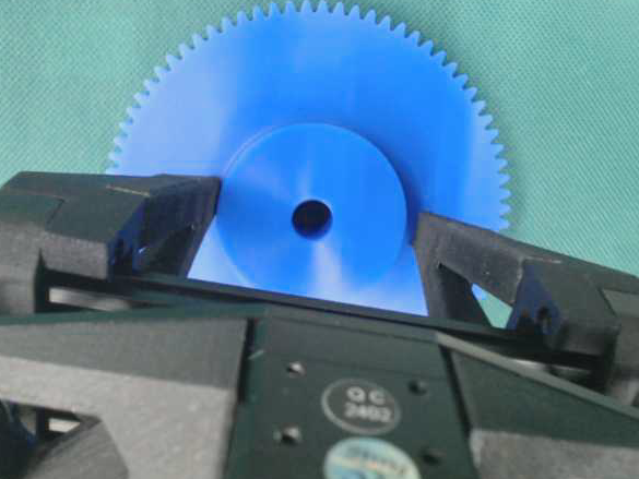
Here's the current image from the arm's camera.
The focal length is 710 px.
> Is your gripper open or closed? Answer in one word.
Open
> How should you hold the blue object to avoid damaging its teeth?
Grip it by the central hub.
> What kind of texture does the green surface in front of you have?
It has a fine, woven-looking texture.
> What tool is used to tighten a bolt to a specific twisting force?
A torque wrench
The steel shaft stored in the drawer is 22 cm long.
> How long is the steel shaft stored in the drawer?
22 cm
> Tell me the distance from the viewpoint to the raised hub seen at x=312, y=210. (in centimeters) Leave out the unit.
21.1
